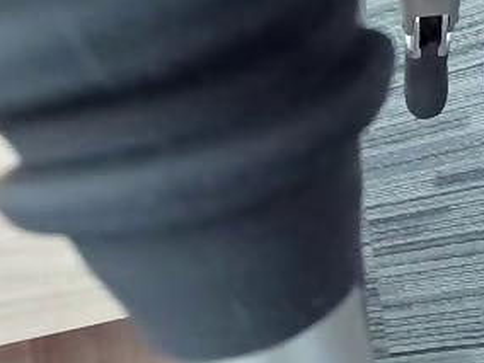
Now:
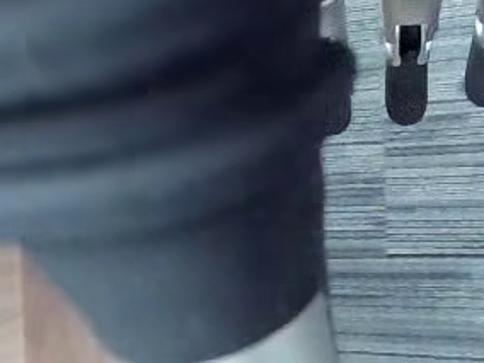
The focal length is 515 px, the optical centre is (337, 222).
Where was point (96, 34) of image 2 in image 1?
on the gripper
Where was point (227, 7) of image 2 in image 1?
on the gripper
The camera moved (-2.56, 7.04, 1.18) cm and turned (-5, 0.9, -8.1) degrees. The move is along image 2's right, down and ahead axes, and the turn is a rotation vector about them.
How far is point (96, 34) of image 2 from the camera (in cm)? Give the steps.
Same point in image 1: it moves with the camera, so can't triangulate
Depth by eye ≈ 4.3 cm
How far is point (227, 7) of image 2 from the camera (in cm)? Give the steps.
Same point in image 1: it moves with the camera, so can't triangulate
Depth by eye ≈ 4.6 cm
